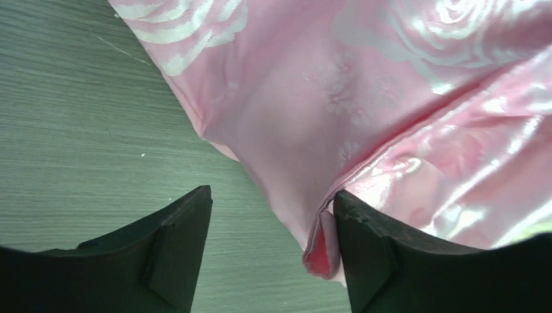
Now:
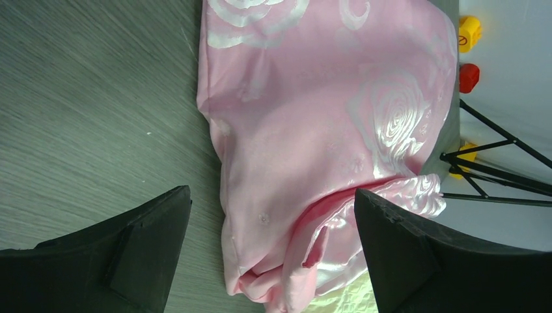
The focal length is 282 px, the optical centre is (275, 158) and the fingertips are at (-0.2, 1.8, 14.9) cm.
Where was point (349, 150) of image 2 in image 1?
[365, 83]
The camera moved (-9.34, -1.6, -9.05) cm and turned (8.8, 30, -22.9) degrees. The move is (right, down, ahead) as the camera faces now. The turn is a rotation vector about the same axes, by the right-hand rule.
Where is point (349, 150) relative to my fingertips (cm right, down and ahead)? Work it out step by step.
Match in image 1: (365, 83)
Lens distortion: small
Corrected for the turn = (365, 83) rotated by (-8.8, -30, 22.9) degrees = (229, 139)
Shift in x = 229 − 349 = -120 px
Pixels from centre = 229 − 275 = -46 px
Depth = (focal length × move right − pixels from centre × move ahead) / shift = (282 × (-9.34) − (-46) × (-9.05)) / (-120) = (-2633.88 − 416.3) / (-120) = -3050.18 / (-120) = 25.4 cm
Right of the camera = (x − centre x) × depth / focal length = (349 − 275) × 25.4 / 282 = 6.7 cm
Down from the camera = (y − centre y) × depth / focal length = (150 − 158) × 25.4 / 282 = -0.7 cm
Offset = (right, down, depth) − fingertips = (6.7, -0.7, 25.4) − (-0.2, 1.8, 14.9) = (6.9, -2.5, 10.5) cm
Would the fingertips close on that exact spot? no
